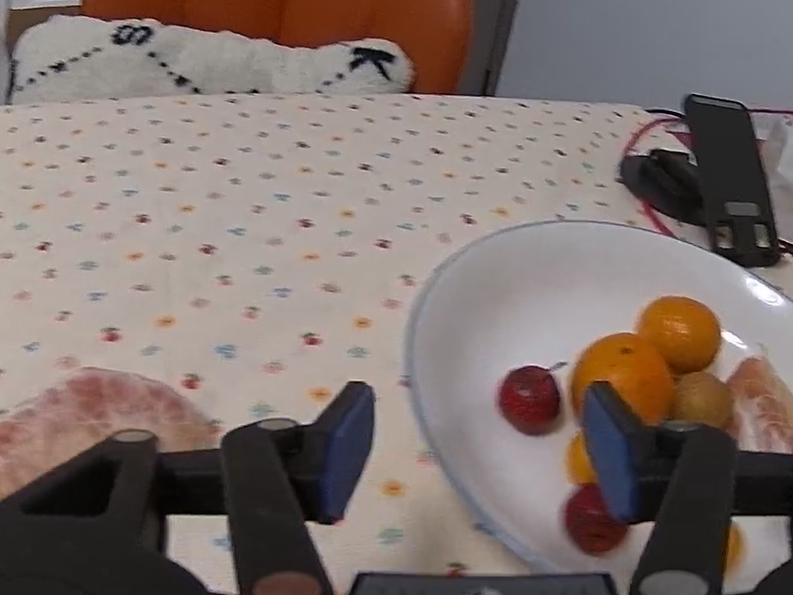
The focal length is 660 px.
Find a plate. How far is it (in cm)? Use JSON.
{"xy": [530, 293], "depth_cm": 29.9}
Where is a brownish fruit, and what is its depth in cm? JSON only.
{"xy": [702, 401], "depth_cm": 25.6}
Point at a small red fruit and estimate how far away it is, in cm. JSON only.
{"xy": [530, 401], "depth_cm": 24.4}
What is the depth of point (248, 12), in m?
0.733
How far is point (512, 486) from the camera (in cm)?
22.7
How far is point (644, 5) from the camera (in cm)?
130.1
